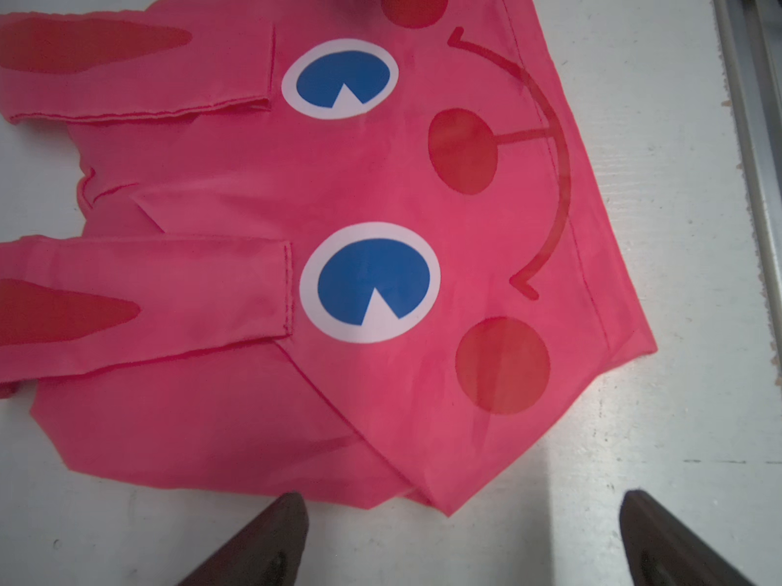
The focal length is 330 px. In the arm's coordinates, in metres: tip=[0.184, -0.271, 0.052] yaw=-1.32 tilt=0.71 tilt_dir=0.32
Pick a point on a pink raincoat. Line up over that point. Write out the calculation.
Pink raincoat: pixel (380, 192)
Spot straight below the gripper: (440, 461)
Gap right in the picture ≈ -0.027 m
Gap up in the picture ≈ 0.110 m
Picture right, in the arm's axes = (cos(yaw), sin(yaw)) = (cos(-1.32), sin(-1.32)) = (0.248, -0.969)
Picture up, in the arm's axes = (-sin(yaw), cos(yaw)) = (0.969, 0.248)
Move = gap right × picture right + gap up × picture up = -0.027 × (0.248, -0.969) + 0.110 × (0.969, 0.248) = (0.100, 0.053) m
New position = tip + move = (0.184, -0.271) + (0.100, 0.053) = (0.284, -0.218) m
Length of the move = √(0.100² + 0.053²) = 0.113 m
Lined up to begin with (within 0.02 m)? 0.113 ≥ 0.02, so no
